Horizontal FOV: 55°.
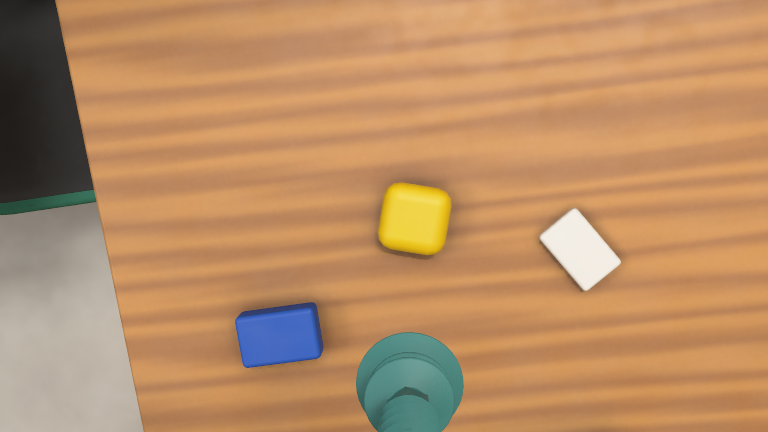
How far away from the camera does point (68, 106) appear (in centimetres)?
122.2

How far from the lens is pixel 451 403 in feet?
0.693

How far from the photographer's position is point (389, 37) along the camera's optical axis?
1.739 feet

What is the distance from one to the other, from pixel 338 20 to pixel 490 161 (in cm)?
15.0

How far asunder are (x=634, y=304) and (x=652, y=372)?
55 mm

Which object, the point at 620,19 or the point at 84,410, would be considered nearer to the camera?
the point at 620,19

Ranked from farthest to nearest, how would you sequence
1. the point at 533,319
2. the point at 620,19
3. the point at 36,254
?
1. the point at 36,254
2. the point at 533,319
3. the point at 620,19

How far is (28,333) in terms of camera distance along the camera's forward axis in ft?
5.113

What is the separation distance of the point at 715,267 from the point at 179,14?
435 mm

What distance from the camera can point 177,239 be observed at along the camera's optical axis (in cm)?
55.8

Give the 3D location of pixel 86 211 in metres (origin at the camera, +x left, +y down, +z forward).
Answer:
(0.613, -0.009, 1.515)

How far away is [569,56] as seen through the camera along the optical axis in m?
0.526

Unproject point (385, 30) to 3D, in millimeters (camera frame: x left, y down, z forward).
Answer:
(-1, -134, 529)

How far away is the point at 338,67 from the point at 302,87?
3.0cm

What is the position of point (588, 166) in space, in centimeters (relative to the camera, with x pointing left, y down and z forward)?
(-14.9, -3.6, 53.7)

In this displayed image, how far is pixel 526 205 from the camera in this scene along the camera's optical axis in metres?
0.543

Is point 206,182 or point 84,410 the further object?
point 84,410

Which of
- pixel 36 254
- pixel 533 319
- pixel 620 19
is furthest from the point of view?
pixel 36 254

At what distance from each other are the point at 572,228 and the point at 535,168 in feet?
0.168

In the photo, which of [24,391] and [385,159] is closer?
[385,159]

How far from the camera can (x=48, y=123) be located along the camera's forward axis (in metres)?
1.227

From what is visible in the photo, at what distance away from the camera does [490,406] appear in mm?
567

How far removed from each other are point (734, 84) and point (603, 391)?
0.245 metres
